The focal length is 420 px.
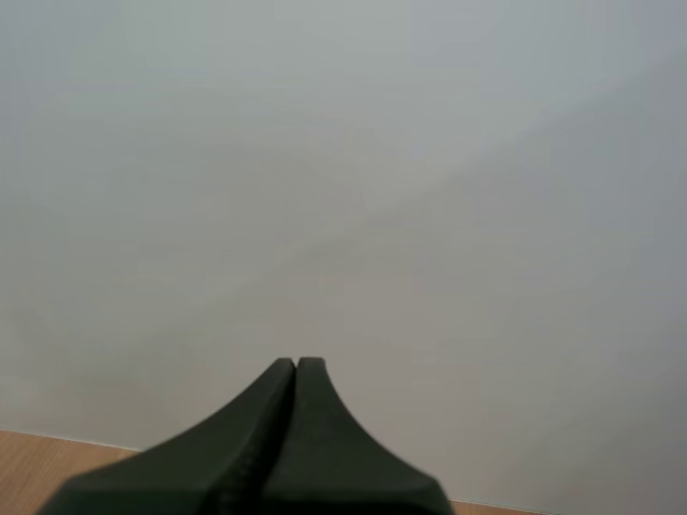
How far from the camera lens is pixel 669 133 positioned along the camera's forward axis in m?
0.28

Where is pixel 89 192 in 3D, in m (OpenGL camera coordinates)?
(-0.205, 0.055, -0.330)

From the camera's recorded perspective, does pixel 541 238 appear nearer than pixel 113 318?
Yes

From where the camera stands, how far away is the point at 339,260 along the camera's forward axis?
339 mm

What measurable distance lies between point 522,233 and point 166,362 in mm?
344

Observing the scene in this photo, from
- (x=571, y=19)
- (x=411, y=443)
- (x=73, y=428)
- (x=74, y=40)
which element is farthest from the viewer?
(x=73, y=428)

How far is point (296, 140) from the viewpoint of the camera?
0.30 metres

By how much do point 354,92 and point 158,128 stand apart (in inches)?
5.73

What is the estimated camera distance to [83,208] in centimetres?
33.7

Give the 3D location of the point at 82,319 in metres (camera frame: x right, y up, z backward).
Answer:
(-0.250, -0.054, -0.391)

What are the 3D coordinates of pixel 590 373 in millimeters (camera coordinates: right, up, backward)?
(218, -100, -367)

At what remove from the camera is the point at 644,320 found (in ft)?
1.12

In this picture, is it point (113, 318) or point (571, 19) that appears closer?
point (571, 19)

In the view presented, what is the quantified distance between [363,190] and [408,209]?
3.7cm

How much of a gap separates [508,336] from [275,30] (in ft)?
0.97

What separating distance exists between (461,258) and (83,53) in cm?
30.9

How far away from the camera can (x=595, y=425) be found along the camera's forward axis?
393 mm

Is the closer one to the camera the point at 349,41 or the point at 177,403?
the point at 349,41

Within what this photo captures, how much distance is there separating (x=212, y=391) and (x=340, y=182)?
0.831 ft

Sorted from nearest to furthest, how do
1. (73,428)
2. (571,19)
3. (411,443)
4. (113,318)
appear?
(571,19) → (113,318) → (411,443) → (73,428)

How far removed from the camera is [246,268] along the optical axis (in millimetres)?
350

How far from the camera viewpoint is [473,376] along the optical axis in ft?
1.25

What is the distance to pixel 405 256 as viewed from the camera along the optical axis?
33.3 centimetres
